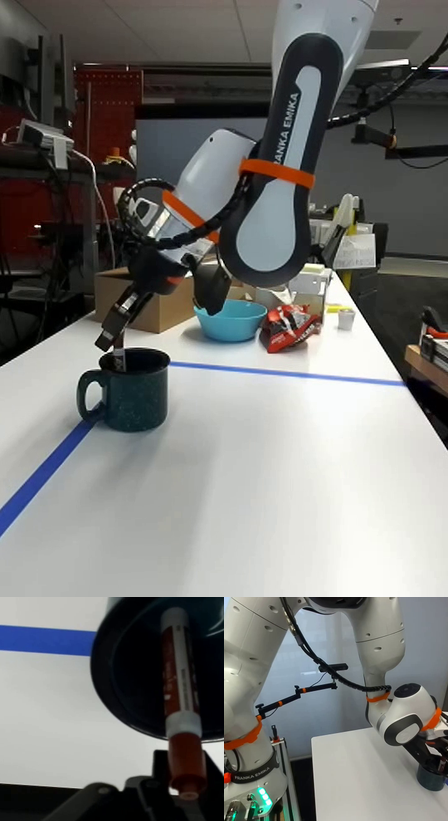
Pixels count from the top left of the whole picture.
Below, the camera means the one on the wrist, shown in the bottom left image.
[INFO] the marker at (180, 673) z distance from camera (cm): 15.5
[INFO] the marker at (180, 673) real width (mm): 16
